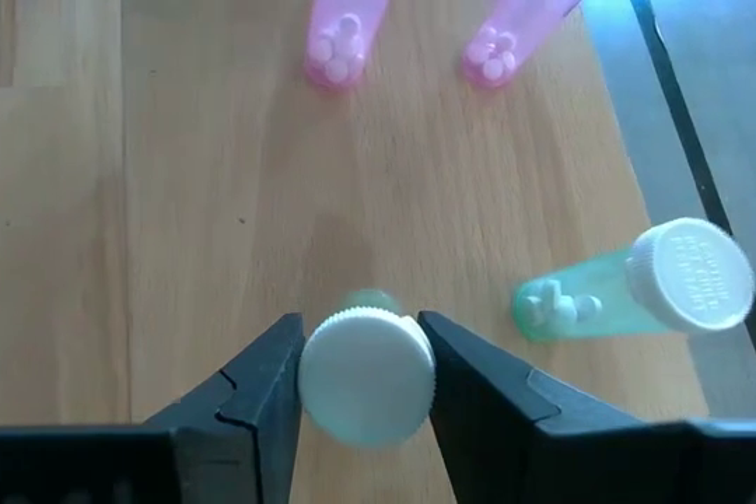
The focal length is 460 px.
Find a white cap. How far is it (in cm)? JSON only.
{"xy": [689, 273], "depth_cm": 10.2}
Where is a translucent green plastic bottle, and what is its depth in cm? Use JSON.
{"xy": [665, 286], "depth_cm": 10.1}
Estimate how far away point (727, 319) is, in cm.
10.1
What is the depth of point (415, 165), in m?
0.170
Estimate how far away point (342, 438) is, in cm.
8.8
